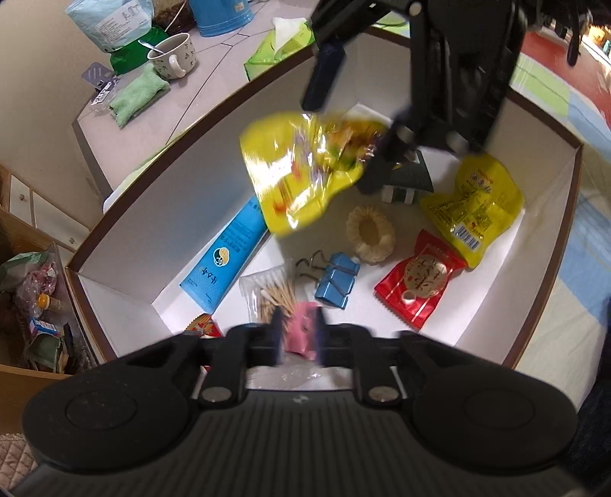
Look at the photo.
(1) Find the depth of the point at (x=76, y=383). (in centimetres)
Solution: 4.8 centimetres
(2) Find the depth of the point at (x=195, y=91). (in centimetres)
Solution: 40.9 centimetres
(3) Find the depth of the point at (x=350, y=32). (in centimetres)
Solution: 14.0 centimetres
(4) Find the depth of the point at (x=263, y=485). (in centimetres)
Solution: 3.3 centimetres
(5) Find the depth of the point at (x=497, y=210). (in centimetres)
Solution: 23.3 centimetres
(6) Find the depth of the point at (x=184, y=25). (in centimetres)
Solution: 52.8 centimetres
